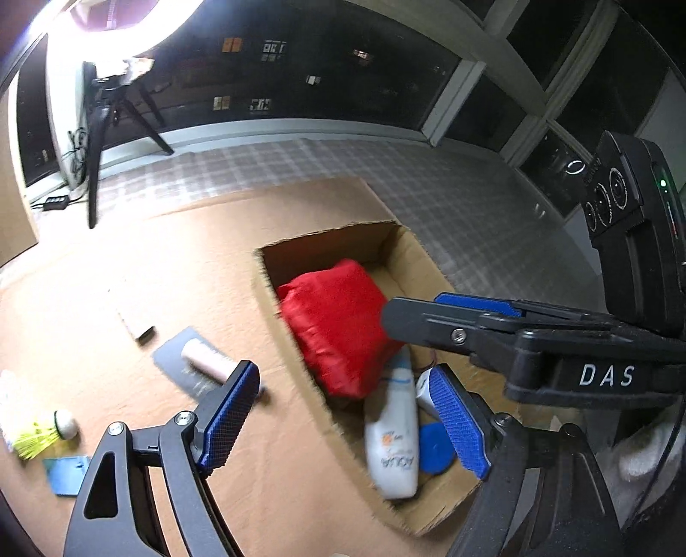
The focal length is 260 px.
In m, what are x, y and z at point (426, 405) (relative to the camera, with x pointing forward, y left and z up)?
(0.222, -0.077, -0.106)

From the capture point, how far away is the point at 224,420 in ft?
0.250

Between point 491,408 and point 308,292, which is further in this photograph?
point 491,408

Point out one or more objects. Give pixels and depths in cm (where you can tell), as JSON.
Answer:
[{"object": "red pouch", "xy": [339, 325], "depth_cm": 18.5}, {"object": "open cardboard box", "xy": [425, 260], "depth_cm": 27.4}, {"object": "tripod", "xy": [96, 142]}, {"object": "blue card", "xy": [64, 473]}, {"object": "small white bottle", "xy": [206, 358], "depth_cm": 18.6}, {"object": "yellow shuttlecock", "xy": [43, 432]}]

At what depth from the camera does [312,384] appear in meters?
0.162

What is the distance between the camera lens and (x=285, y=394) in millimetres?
213

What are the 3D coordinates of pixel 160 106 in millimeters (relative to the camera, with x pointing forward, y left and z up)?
(281, 311, 313)

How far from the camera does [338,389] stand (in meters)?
0.168

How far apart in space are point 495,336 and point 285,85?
0.546 m

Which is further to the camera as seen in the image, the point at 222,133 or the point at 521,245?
the point at 521,245

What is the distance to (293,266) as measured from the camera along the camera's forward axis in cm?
24.6

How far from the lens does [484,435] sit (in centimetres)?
6.5

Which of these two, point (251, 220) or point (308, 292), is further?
point (251, 220)

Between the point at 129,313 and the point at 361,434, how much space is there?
0.794 feet

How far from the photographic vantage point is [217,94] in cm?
33.1

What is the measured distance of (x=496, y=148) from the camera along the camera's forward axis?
3.290ft

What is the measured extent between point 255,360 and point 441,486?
0.670 feet

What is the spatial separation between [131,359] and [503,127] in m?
1.400
